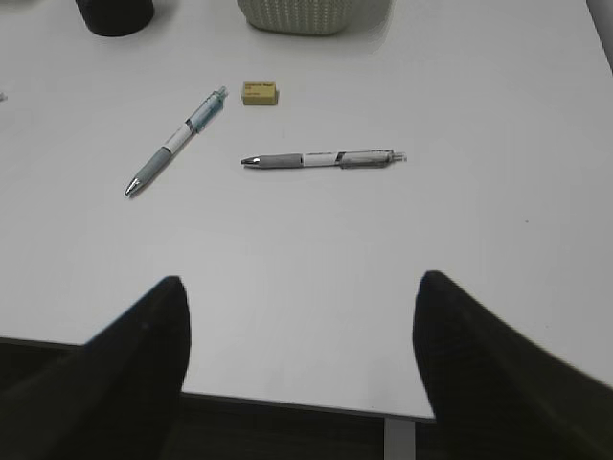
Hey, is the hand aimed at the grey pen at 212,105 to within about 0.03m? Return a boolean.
False

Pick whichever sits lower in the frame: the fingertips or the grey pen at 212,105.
The fingertips

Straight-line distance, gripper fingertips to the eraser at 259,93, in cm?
36.6cm

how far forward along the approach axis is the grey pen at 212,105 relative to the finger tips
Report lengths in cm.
35.6cm

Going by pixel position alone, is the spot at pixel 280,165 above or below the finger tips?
Above

